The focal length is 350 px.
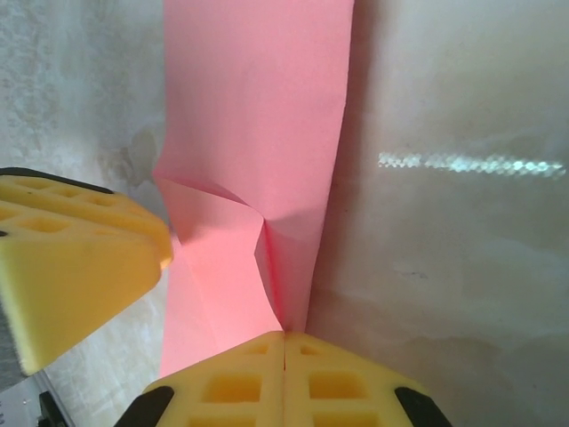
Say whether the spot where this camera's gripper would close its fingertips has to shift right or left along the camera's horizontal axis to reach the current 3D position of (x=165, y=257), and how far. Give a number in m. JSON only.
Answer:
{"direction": "left", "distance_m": 0.039}

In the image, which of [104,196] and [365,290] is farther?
[104,196]

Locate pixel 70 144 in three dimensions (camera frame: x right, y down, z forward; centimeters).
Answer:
(-14.5, -4.9, 23.4)

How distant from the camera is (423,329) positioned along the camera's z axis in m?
0.08

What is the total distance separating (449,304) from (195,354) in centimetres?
11.4

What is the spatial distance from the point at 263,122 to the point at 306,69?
2.0 cm

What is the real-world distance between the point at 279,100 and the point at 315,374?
71 millimetres

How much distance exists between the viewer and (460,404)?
75 millimetres

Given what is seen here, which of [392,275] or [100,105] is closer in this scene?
[392,275]

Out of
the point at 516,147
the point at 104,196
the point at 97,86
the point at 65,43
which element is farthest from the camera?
the point at 65,43

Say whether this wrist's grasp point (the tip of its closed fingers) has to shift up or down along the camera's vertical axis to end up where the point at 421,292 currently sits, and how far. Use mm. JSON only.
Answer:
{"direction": "up", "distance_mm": 19}

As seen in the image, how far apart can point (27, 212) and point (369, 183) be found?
3.64 inches

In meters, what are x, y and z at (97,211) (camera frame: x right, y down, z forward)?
(-0.060, -0.002, 0.112)

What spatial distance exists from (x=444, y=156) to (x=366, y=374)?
46 millimetres

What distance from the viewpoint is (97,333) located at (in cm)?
25.4

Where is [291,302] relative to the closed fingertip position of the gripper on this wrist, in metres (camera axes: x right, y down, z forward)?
(0.001, -0.010, 0.012)

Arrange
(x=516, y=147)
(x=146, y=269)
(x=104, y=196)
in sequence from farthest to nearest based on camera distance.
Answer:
1. (x=104, y=196)
2. (x=146, y=269)
3. (x=516, y=147)

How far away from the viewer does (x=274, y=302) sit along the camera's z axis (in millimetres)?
110

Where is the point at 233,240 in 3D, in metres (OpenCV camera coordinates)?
(-0.018, 0.008, 0.120)

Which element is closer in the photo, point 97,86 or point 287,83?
point 287,83

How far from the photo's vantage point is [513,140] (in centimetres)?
6.2

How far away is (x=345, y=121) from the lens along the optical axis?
86 mm

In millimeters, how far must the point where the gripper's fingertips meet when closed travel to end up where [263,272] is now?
25

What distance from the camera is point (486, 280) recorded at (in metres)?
0.07

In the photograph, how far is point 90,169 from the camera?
21.5 centimetres

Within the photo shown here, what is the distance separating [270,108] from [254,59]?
0.052 ft

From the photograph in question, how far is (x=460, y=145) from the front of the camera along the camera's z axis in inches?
2.70
